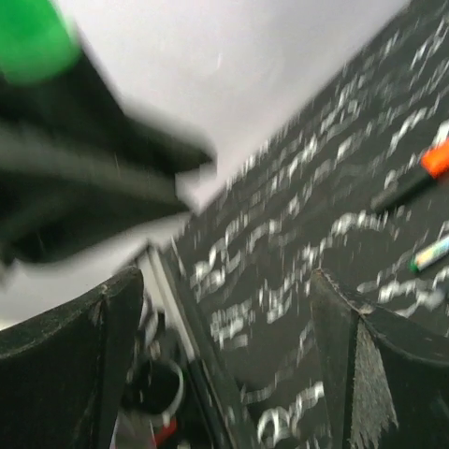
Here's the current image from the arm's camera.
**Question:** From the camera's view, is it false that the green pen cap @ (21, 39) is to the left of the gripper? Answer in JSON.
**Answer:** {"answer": "no"}

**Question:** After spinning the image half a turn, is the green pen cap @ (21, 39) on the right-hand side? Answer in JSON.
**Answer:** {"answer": "yes"}

